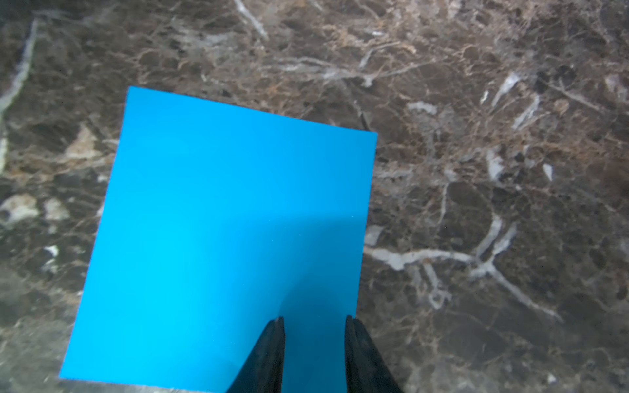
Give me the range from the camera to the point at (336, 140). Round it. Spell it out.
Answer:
eleven centimetres
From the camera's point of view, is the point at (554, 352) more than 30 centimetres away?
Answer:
nope
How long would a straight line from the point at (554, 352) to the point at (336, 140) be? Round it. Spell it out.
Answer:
fifteen centimetres
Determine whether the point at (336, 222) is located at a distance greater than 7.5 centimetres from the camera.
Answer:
yep
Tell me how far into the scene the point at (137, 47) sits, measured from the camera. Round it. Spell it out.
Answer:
eleven centimetres
